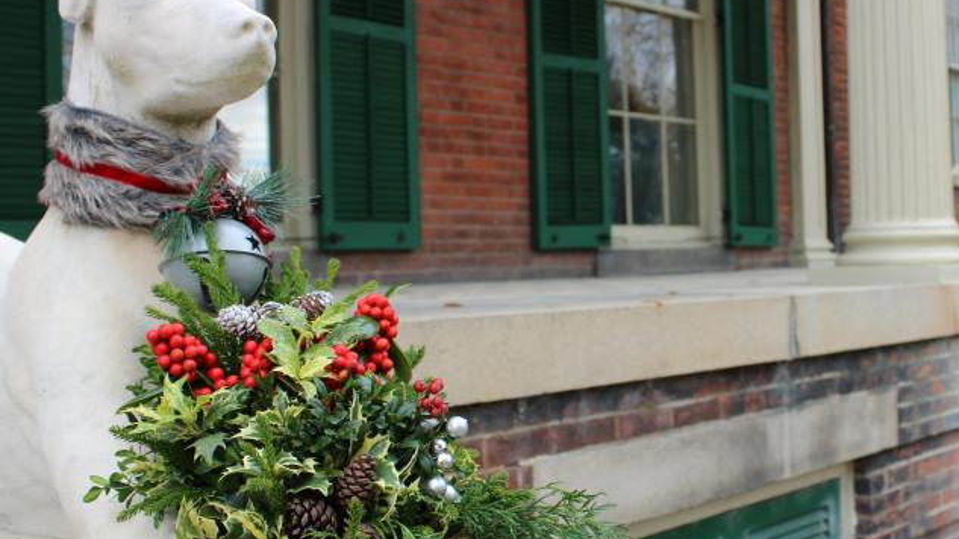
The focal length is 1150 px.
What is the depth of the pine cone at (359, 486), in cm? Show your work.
Endpoints: (371, 456), (341, 510)
Real size ≈ 9.2 cm
Size in the image = √((371 - 341)² + (510 - 456)²) = 62 px
Distance = focal length · real size / size in the image = 1150 · 9.2 / 62 = 170.6 cm
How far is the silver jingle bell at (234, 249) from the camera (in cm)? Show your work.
Endpoints: (254, 232), (191, 297)
Real size ≈ 15.4 cm
Size in the image = √((254 - 191)² + (297 - 232)²) = 91 px
Distance = focal length · real size / size in the image = 1150 · 15.4 / 91 = 194.6 cm
